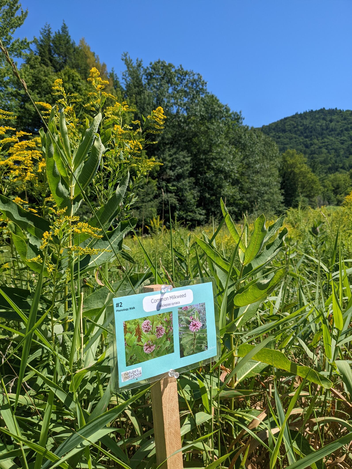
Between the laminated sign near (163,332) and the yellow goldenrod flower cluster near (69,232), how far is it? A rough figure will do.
Looks like 34 cm.
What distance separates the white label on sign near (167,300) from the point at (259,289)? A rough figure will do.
My estimate is 26 cm.
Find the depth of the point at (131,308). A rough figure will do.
91 cm.
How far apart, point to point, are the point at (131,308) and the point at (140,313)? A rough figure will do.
Approximately 3 cm.
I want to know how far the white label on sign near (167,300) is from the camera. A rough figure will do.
About 98 cm.
